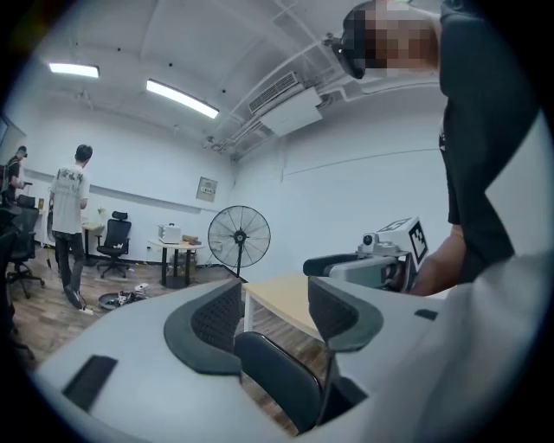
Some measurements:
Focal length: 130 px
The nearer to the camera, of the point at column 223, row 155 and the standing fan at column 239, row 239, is the standing fan at column 239, row 239.
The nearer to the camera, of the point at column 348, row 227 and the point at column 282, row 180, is the point at column 348, row 227.
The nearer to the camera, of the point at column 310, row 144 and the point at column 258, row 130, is the point at column 310, row 144.
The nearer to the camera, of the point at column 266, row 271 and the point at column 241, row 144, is the point at column 266, row 271.
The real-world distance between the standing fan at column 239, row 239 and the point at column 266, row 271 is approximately 1.02 meters.
